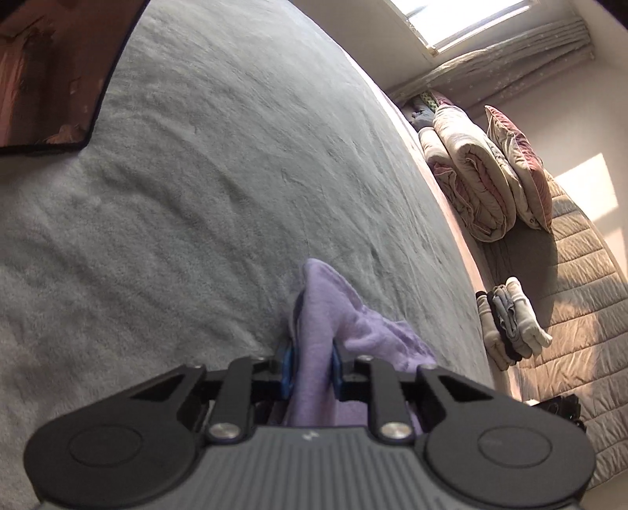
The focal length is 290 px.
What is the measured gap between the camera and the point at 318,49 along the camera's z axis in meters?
0.647

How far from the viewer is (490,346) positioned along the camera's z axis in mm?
612

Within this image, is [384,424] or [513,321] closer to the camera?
[384,424]

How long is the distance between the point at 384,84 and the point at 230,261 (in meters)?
2.557

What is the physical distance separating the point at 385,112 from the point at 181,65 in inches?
35.66

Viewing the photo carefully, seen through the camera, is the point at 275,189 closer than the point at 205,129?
No

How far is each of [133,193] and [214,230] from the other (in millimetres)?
51

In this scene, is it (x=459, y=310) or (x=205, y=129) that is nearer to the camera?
(x=205, y=129)

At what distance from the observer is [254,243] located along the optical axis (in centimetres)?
17.8

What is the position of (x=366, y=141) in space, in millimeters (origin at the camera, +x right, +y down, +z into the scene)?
(105, -250, 497)

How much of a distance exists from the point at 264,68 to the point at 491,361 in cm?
77.9

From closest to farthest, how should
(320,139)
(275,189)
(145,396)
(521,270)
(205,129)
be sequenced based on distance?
(145,396) → (205,129) → (275,189) → (320,139) → (521,270)

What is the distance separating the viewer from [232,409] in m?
0.067

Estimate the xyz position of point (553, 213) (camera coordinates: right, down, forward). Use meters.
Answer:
(1.272, -0.329, 1.111)

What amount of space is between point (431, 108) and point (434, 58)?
0.622m

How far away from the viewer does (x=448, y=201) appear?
1.037 m

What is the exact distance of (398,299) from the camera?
305mm

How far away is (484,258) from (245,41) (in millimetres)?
1252

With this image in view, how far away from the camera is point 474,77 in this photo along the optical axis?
171.8 cm

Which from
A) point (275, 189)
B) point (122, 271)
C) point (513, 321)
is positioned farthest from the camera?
point (513, 321)

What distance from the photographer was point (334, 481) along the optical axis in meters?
0.044

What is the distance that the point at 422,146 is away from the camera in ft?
4.028

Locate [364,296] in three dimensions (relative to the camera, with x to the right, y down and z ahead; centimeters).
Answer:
(4.7, 1.8, 25.1)
